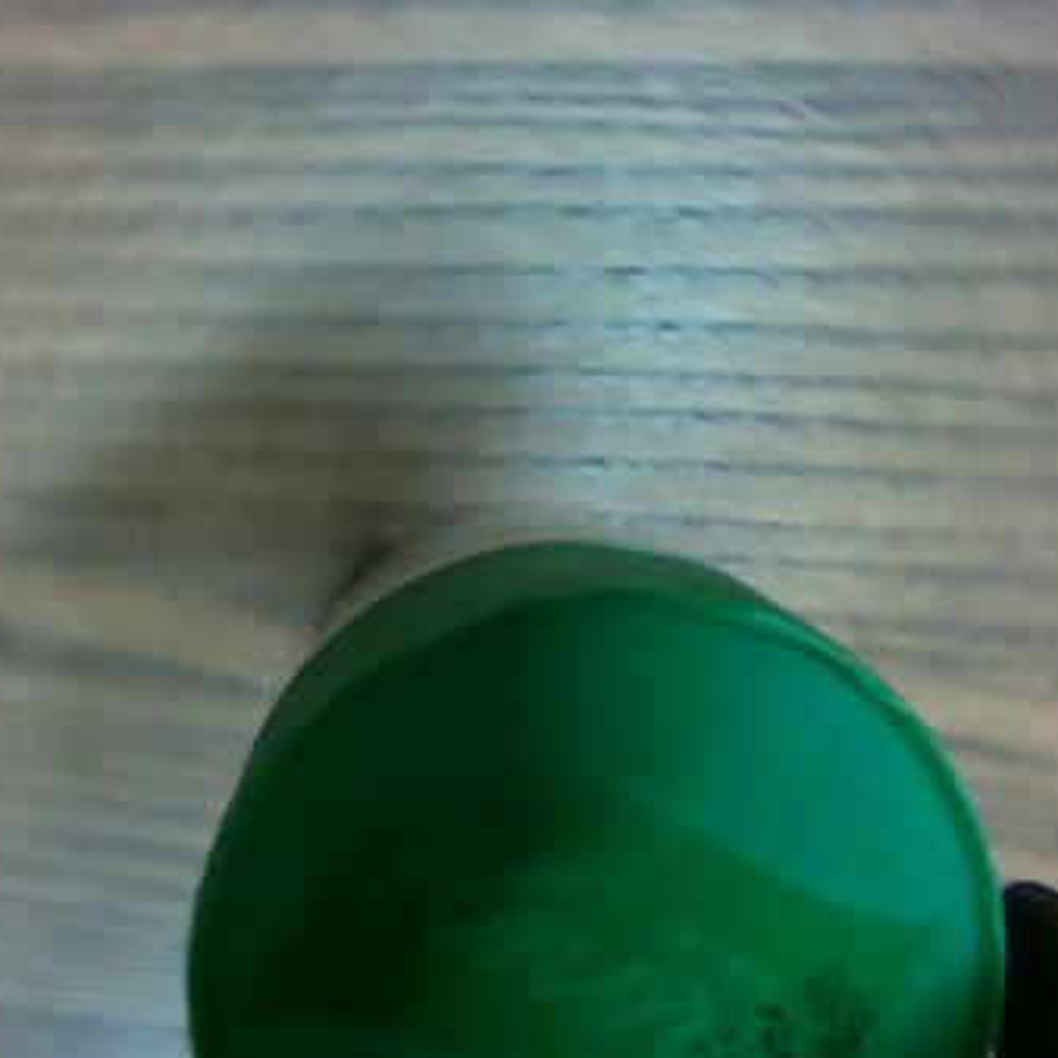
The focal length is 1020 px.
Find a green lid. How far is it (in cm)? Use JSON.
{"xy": [599, 896], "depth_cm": 7.0}
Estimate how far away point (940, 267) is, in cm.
16.1
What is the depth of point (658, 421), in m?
0.160
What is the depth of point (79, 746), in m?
0.159
